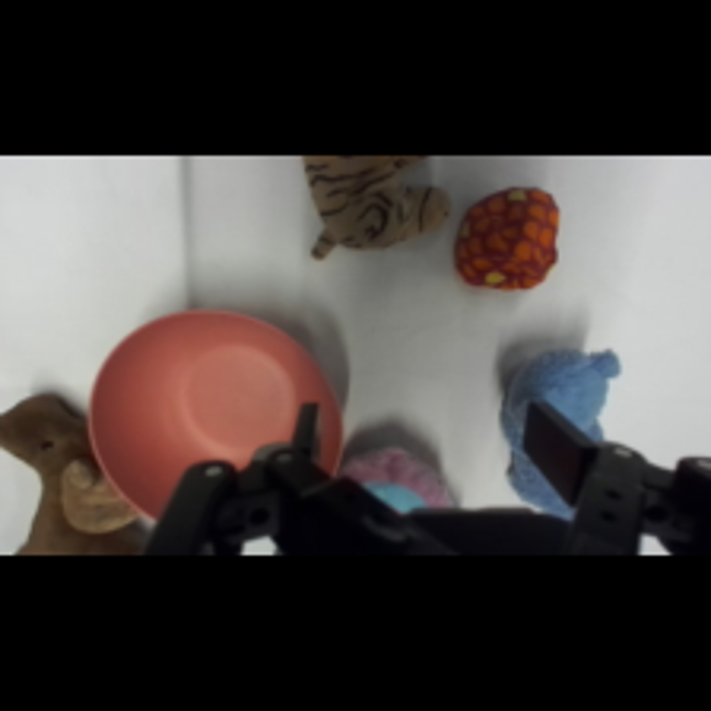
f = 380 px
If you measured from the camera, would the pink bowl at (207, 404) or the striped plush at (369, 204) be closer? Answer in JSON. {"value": "striped plush"}
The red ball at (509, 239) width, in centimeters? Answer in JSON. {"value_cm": 6}
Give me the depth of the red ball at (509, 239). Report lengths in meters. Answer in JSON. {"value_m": 0.24}
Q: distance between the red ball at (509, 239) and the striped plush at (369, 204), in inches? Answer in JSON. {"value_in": 4}
